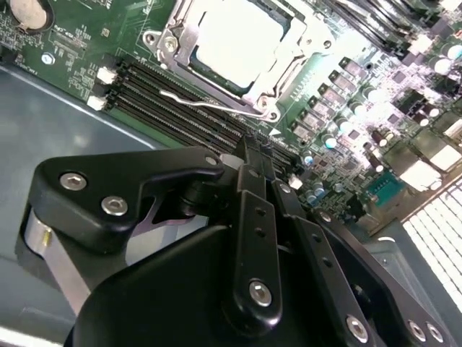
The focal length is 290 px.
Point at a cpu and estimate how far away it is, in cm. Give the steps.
Location: (234, 40)
Edges: (204, 17), (267, 61)
Span in the image = √((267 - 204)² + (61 - 17)²) = 77 px
Actual span ≈ 4.4 cm
Depth = focal length × actual span / span in the image = 290 × 4.4 / 77 = 16.6 cm
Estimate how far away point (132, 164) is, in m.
0.09
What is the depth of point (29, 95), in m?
0.18
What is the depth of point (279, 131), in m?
0.21
